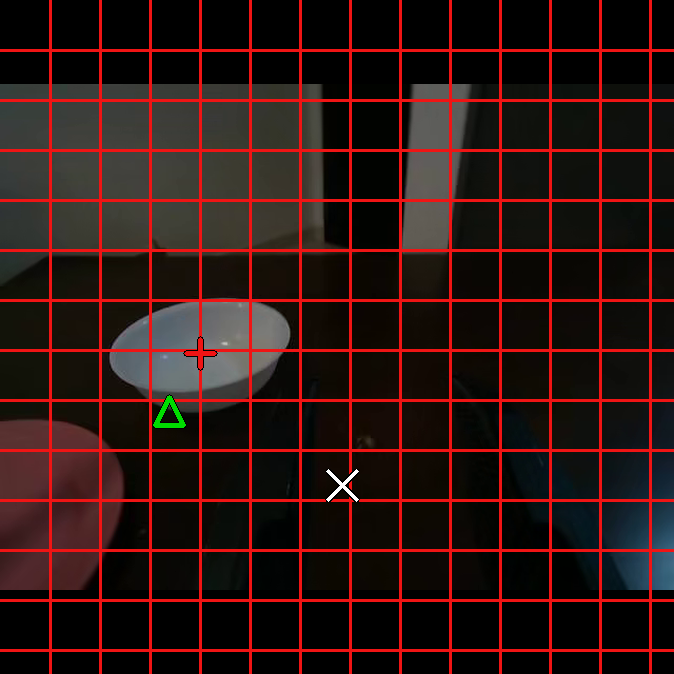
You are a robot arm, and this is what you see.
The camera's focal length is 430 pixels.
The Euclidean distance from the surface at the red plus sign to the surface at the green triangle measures 8 cm.
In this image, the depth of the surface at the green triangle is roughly 34 cm.
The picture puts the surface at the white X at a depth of 27 cm.
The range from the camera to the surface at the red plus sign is 40 cm.
